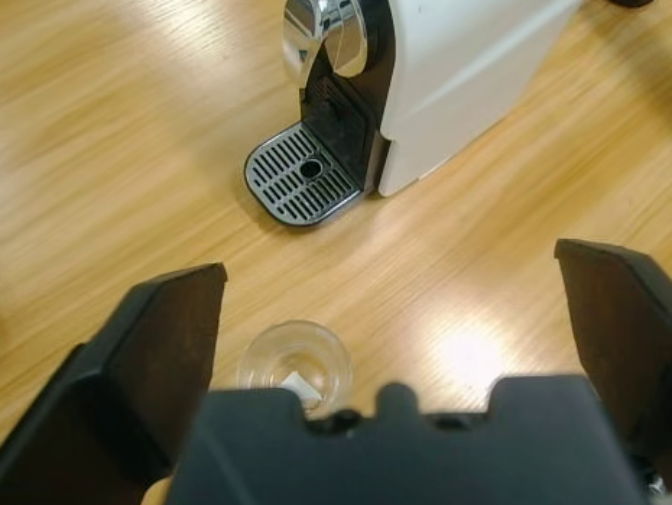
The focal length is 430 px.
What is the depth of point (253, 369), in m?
0.342
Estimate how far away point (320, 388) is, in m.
0.345
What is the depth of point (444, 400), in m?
0.363
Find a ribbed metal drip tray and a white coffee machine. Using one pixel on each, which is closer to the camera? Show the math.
Ribbed metal drip tray: at (295, 178), depth ≈ 36.1 cm
White coffee machine: at (421, 23), depth ≈ 22.1 cm
Comparison: 22.1 < 36.1
Answer: white coffee machine
